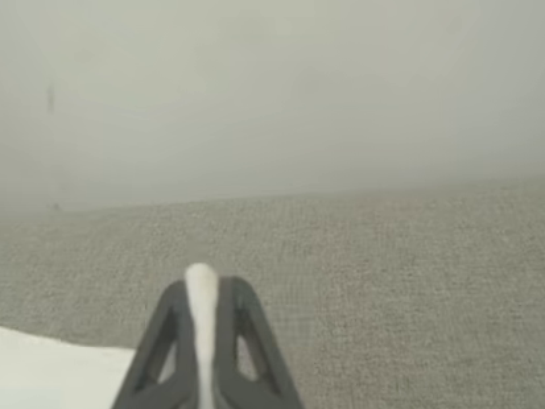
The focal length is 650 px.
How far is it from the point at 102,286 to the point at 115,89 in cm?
21.1

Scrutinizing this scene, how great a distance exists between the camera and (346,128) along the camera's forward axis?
1.511 ft

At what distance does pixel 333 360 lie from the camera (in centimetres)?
22.1

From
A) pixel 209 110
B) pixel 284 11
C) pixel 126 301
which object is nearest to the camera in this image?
pixel 126 301

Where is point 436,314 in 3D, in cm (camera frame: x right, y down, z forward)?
(5.9, 4.0, 23.5)

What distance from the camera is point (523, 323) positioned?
0.23 m

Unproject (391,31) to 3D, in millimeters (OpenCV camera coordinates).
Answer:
(74, -109, 426)

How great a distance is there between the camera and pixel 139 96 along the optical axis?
1.503 feet

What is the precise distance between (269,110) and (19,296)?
23.2cm

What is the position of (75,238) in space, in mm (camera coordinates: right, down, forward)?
(-101, 17, 328)

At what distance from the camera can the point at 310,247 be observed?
284mm

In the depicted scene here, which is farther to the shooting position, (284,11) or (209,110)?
(209,110)

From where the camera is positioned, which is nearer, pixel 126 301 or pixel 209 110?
pixel 126 301

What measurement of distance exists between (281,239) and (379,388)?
0.10 meters

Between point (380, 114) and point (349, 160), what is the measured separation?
4.0 cm

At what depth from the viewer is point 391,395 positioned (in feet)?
0.67

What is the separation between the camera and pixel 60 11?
43.0cm

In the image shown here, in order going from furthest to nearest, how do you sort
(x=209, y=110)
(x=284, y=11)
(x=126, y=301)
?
1. (x=209, y=110)
2. (x=284, y=11)
3. (x=126, y=301)

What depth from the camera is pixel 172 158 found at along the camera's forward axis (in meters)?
0.48

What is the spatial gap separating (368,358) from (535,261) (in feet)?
0.27

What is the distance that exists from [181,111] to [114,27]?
7.1 centimetres

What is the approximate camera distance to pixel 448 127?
45.6 centimetres
